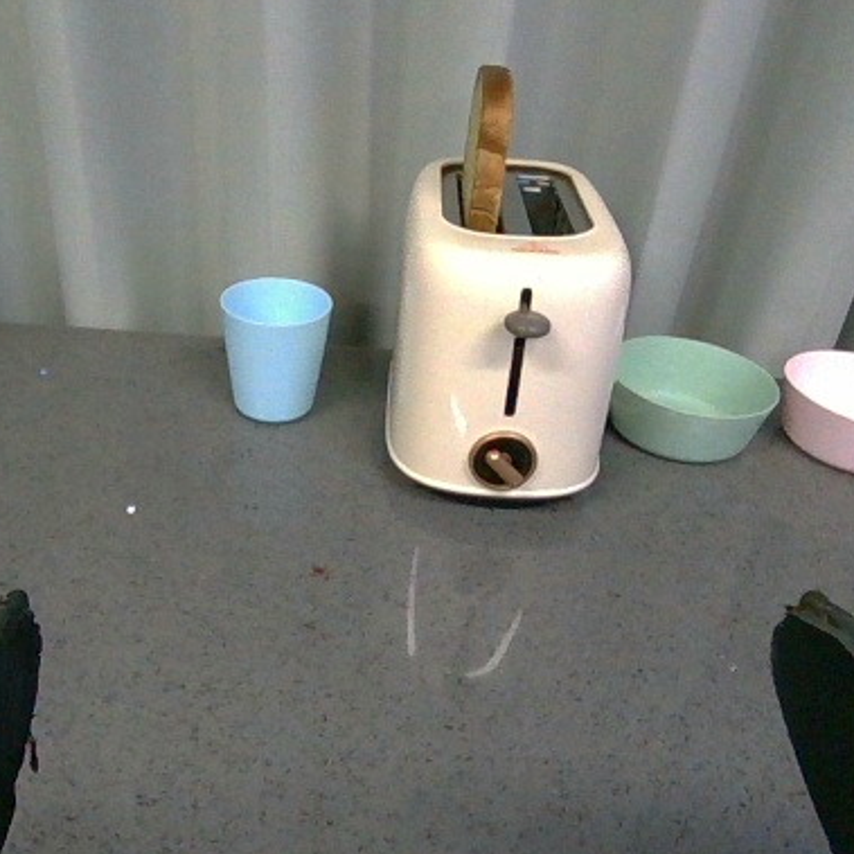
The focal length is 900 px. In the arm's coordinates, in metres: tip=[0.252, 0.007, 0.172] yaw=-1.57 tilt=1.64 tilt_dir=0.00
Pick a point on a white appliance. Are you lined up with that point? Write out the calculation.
White appliance: at (512, 312)
Where the gripper would land if lowered vertically: below the image
Error right in the image ≈ 0.097 m
Error up in the image ≈ 0.382 m
Image right, in the arm's axes = (cos(yaw), sin(yaw)) = (cos(-1.57), sin(-1.57)) = (0.001, -1.000)
Image up, in the arm's axes = (-sin(yaw), cos(yaw)) = (1.000, 0.001)
Move = error right × image right + error up × image up = 0.097 × (0.001, -1.000) + 0.382 × (1.000, 0.001) = (0.382, -0.097) m
New position = tip + move = (0.252, 0.007) + (0.382, -0.097) = (0.634, -0.090) m
Distance to move = √(0.382² + (-0.097)²) = 0.394 m
Lined up (within 0.02 m)? 0.394 ≥ 0.02, so no
